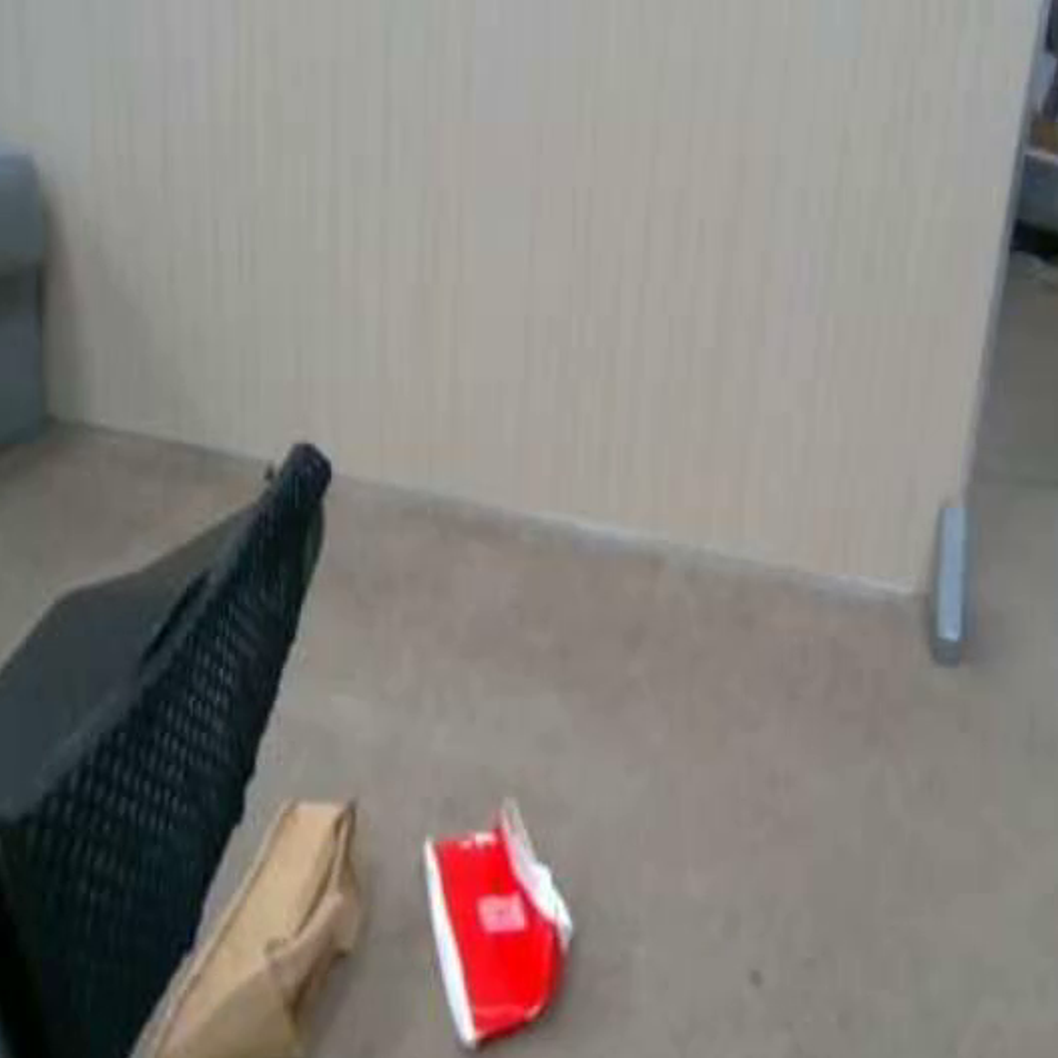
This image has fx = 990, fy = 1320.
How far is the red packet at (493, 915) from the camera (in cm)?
74.6
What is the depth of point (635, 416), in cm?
127.9
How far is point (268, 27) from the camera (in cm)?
120.3
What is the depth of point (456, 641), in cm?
106.2
